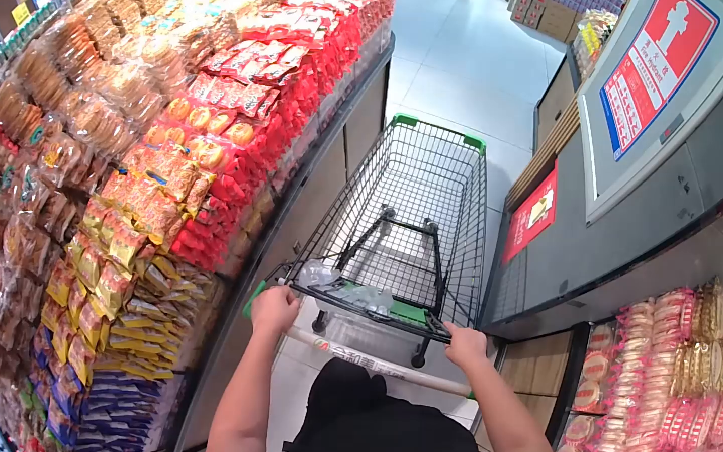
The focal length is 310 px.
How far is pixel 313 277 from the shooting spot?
2.530ft

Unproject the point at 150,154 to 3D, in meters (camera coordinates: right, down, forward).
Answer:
(-0.470, -0.153, 0.552)

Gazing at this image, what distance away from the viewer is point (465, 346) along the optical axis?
1.867ft

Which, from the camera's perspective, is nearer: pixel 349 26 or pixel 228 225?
pixel 228 225

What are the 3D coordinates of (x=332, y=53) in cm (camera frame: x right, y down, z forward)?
(-9.4, -52.0, 82.4)

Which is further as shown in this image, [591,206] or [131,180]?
[591,206]

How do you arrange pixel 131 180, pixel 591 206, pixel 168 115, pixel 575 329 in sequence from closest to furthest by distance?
pixel 131 180 < pixel 168 115 < pixel 591 206 < pixel 575 329

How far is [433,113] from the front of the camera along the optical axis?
214.2 cm

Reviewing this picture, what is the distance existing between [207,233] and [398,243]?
78.5 centimetres

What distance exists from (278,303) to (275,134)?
0.38m

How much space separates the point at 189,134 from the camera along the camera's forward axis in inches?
23.45

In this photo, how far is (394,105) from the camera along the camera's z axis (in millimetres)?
2183

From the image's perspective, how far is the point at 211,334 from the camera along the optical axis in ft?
2.58

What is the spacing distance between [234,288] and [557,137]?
1372 millimetres

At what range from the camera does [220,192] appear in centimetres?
59.9

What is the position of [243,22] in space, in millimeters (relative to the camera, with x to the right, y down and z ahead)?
(-365, -605, 729)

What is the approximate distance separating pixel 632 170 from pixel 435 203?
2.579 feet

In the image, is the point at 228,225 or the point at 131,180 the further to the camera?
the point at 228,225

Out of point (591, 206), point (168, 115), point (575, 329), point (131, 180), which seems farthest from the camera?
point (575, 329)

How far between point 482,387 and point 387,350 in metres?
0.98

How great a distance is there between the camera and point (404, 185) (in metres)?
1.24

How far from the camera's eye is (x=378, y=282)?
116.8 cm

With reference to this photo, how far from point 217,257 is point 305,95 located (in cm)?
49.1
